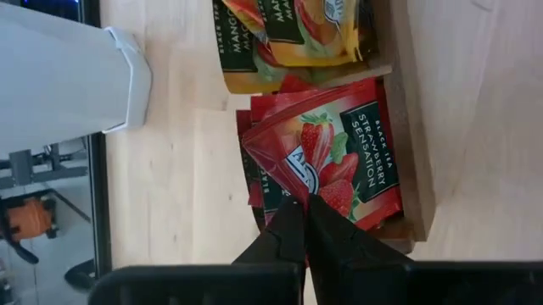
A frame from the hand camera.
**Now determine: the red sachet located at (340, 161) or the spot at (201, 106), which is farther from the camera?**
The spot at (201, 106), I'd say.

